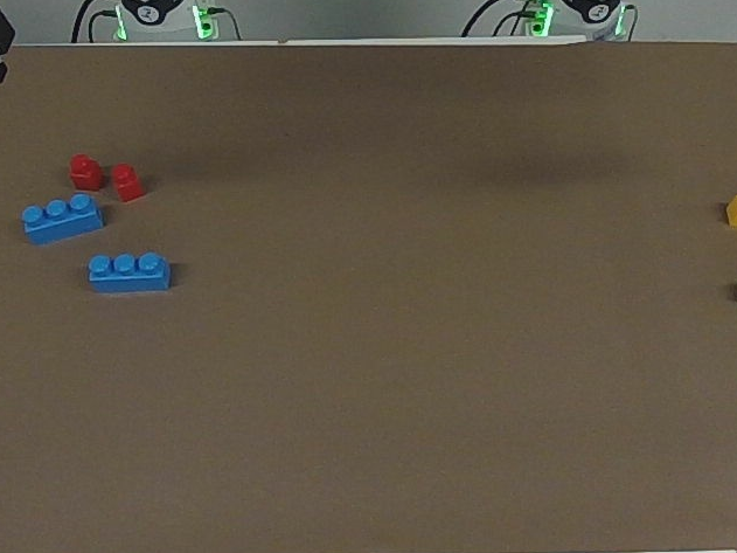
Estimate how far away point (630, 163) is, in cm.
110.1
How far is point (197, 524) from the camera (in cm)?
80.1
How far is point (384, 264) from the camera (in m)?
0.993
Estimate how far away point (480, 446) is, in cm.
85.7
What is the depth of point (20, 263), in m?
0.986
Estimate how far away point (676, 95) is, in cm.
118.2
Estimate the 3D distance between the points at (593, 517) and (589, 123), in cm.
58.8
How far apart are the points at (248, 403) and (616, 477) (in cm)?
44.5
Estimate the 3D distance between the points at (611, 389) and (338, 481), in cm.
35.6
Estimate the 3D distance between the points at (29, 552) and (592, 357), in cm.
69.2
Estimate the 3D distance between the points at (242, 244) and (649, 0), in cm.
151.2
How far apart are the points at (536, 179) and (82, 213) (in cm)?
65.7
